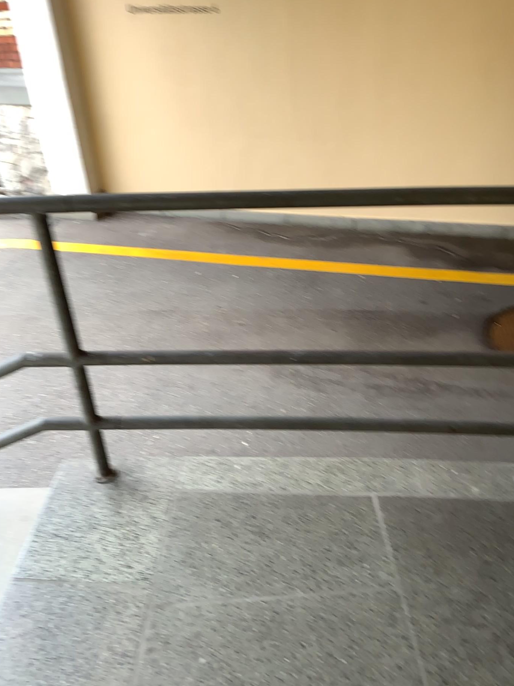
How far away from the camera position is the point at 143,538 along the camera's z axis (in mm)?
1729

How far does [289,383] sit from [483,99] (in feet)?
8.92

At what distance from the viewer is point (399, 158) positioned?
195 inches

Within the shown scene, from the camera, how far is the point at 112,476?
6.32 feet

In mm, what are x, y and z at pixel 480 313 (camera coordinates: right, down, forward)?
(1629, -215, 4327)

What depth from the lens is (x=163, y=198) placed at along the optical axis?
4.67 feet

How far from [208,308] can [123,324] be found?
64cm

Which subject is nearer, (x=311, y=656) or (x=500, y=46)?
(x=311, y=656)

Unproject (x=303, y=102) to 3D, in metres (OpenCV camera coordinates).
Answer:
(0.38, -1.98, 4.87)

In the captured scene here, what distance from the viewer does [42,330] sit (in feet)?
13.9

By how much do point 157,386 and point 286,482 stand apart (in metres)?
1.91

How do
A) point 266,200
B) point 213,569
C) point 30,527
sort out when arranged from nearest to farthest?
1. point 266,200
2. point 213,569
3. point 30,527

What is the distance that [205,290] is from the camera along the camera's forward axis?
4723mm

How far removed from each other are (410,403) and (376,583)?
196 centimetres

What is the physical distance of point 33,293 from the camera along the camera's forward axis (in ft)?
15.9

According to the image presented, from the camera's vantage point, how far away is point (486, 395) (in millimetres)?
3518

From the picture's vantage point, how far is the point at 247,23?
4.72m

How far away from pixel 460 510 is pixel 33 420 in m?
2.47

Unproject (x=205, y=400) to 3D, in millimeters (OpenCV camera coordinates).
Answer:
(-307, 342, 3535)

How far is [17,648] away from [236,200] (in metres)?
1.22

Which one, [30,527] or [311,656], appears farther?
[30,527]

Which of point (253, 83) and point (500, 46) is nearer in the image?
point (500, 46)

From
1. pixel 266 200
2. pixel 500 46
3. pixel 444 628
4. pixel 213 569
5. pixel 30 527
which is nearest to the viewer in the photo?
pixel 266 200
